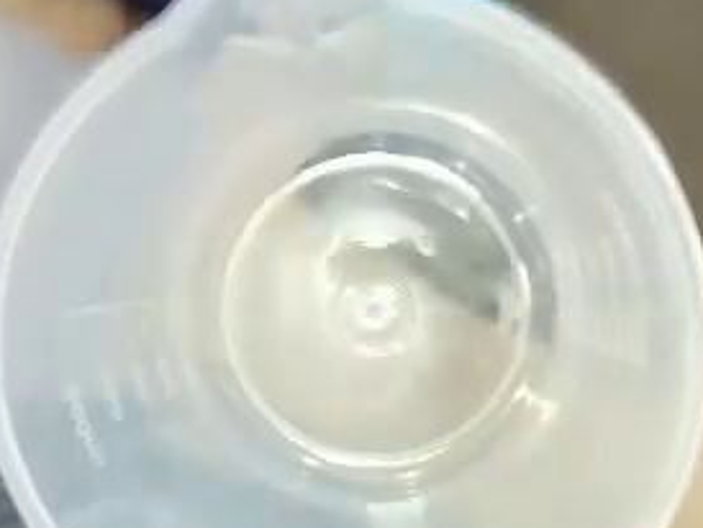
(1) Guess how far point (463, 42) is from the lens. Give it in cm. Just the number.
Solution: 11.7
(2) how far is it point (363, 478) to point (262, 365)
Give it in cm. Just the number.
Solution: 2.9
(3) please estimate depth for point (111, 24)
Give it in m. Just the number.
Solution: 0.791
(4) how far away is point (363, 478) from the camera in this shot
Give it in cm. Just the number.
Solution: 17.6
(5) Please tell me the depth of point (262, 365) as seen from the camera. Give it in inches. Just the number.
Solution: 6.9
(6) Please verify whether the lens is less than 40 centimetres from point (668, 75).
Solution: no
